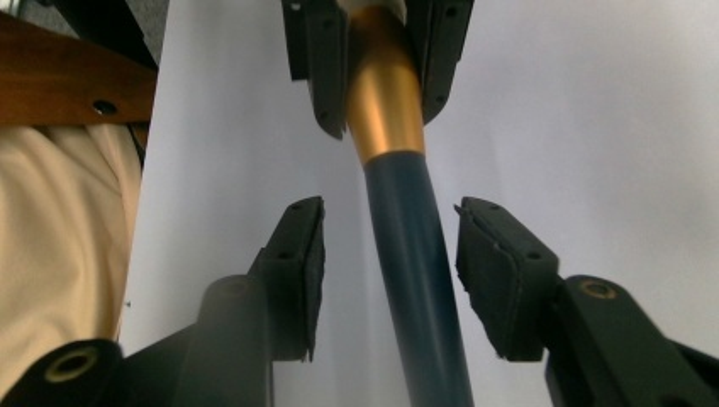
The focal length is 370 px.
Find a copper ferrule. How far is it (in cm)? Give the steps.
Location: (385, 122)
Endpoints: (349, 87), (418, 80)
Size in the image = √((418 − 349)² + (87 − 80)²) = 69 px
Actual size ≈ 2.0 cm
Depth = focal length × actual size / size in the image = 370 × 2.0 / 69 = 10.7 cm
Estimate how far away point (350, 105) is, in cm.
10.6
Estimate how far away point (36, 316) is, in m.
0.197
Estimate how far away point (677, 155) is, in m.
0.174
